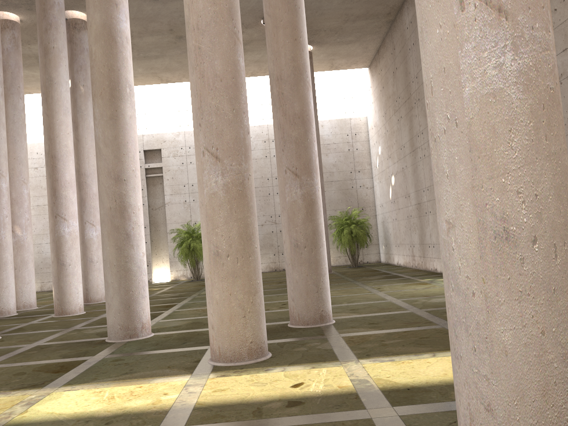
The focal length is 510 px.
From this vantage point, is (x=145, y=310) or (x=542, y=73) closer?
(x=542, y=73)

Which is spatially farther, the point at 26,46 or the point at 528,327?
the point at 26,46

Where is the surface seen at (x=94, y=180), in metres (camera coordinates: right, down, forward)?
(-6.81, -1.18, 18.53)

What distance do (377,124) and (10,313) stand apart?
18667 mm

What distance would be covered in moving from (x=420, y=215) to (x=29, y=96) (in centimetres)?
2251

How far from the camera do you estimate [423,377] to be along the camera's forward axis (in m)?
5.44

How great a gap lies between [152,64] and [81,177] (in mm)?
8479

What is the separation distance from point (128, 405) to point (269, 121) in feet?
80.8

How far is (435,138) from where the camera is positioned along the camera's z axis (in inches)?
128

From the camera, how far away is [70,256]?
48.5 feet

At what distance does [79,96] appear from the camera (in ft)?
60.7

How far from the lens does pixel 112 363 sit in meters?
7.56

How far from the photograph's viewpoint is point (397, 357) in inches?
252

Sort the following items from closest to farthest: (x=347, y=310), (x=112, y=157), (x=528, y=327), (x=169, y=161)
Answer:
(x=528, y=327) → (x=112, y=157) → (x=347, y=310) → (x=169, y=161)

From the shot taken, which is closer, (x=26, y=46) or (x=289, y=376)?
(x=289, y=376)

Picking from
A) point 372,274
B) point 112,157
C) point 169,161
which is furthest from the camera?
point 169,161

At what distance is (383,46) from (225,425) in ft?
72.9

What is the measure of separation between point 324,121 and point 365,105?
249cm

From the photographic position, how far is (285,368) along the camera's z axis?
632cm

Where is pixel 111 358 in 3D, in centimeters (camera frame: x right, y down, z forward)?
(-266, 224, 792)

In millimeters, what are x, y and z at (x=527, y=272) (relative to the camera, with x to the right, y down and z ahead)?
(1357, 331, 2866)

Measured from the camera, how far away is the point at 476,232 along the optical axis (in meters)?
2.99

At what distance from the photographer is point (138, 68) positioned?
24.8 meters
